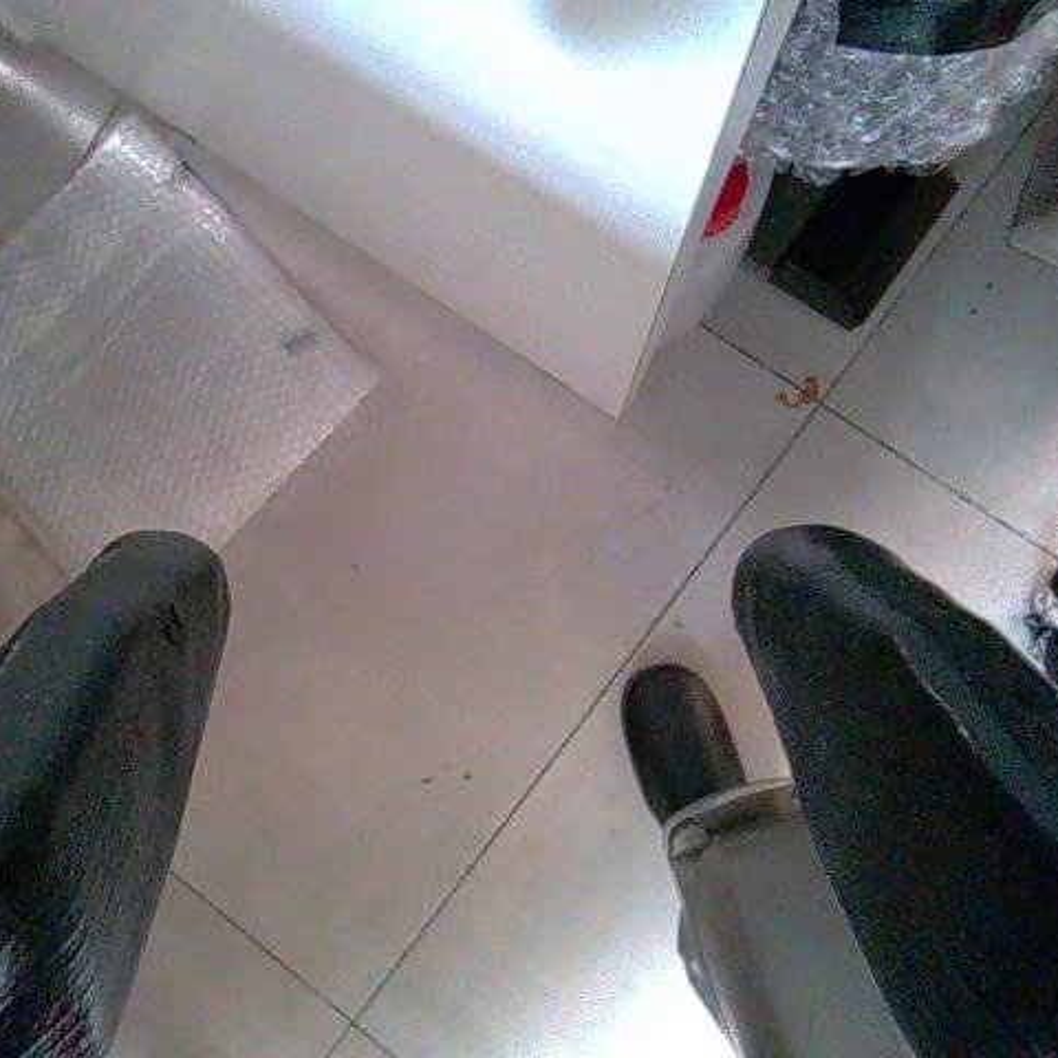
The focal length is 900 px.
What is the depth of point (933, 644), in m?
0.072
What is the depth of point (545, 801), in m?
0.648
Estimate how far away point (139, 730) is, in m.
0.074
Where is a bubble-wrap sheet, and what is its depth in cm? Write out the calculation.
Pixel: (137, 355)
Edge pixels: (3, 493), (260, 245)
Apparent span = sqrt((260 - 3)^2 + (493 - 245)^2) = 357 px
Actual span ≈ 29.2 cm
Depth = focal length * actual span / apparent span = 900 * 29.2 / 357 = 73.6 cm
